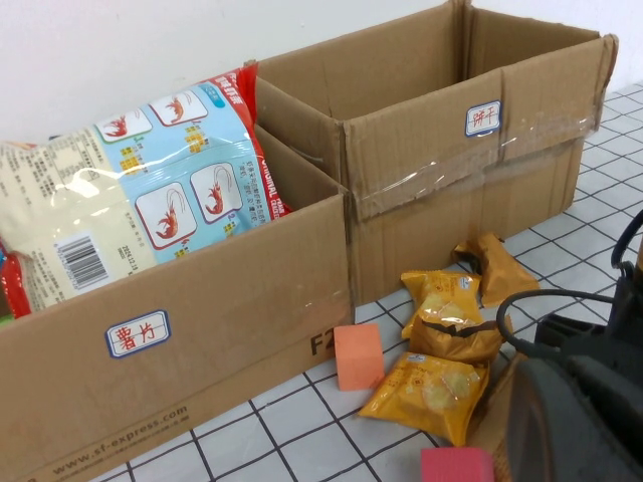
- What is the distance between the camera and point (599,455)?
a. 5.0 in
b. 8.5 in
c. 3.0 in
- c
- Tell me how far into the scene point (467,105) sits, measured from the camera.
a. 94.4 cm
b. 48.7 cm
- b
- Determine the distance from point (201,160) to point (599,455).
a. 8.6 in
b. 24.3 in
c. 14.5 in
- c
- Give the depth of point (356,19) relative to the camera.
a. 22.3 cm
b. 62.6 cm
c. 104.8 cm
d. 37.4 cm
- b
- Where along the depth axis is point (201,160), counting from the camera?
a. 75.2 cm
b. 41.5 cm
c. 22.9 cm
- b
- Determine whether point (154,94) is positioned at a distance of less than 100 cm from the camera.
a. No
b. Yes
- b
